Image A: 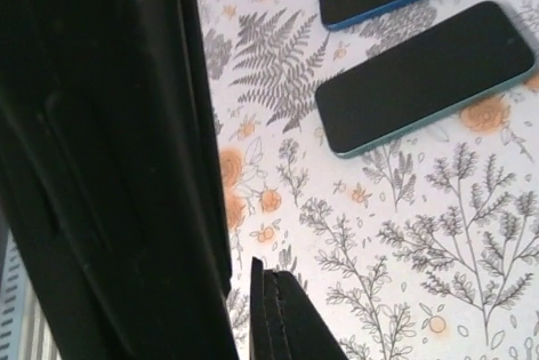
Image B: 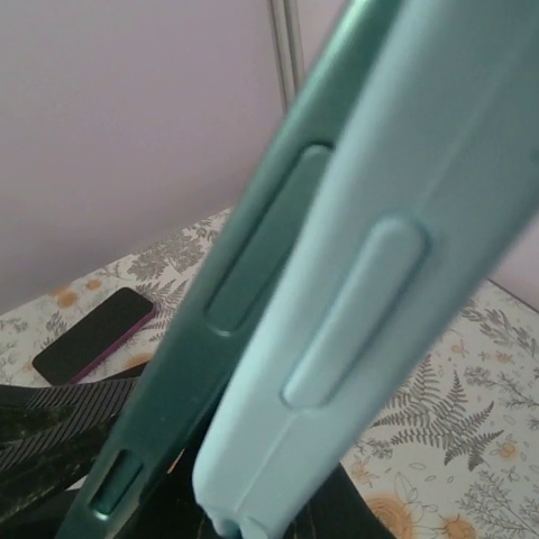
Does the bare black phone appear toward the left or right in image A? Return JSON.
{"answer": "right"}
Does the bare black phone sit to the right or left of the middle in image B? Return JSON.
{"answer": "left"}
